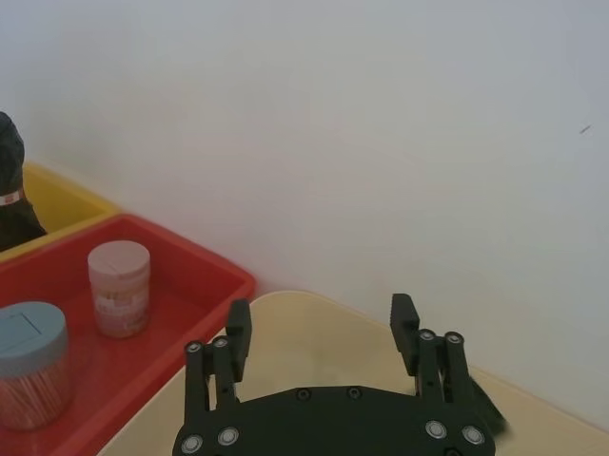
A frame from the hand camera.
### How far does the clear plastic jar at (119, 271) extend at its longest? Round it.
approximately 9 centimeters

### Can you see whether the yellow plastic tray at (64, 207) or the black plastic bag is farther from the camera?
the yellow plastic tray

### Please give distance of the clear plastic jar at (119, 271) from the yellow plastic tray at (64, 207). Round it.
approximately 18 centimeters

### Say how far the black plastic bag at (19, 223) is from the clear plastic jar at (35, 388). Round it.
approximately 19 centimeters

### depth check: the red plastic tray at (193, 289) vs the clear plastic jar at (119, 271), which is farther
the red plastic tray

